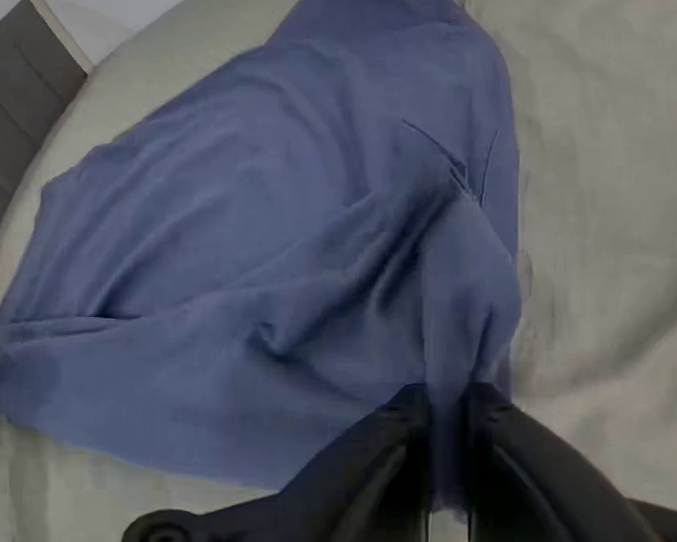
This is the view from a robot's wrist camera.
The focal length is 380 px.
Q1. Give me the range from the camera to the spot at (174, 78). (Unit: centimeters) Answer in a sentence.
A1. Relative to the camera, the spot at (174, 78) sits at a depth of 46.8 cm.

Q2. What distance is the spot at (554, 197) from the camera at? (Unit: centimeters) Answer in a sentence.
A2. The range from the camera to the spot at (554, 197) is 16.7 cm.

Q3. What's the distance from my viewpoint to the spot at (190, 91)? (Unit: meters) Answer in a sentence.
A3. The spot at (190, 91) is at a depth of 0.384 m.

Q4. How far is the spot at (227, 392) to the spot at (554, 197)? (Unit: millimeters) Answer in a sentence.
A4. The segment joining the spot at (227, 392) and the spot at (554, 197) has a length of 197 mm.

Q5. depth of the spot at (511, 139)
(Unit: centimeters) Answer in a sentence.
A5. The camera sees the spot at (511, 139) at a depth of 19.0 cm.

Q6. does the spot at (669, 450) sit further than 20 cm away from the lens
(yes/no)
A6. no

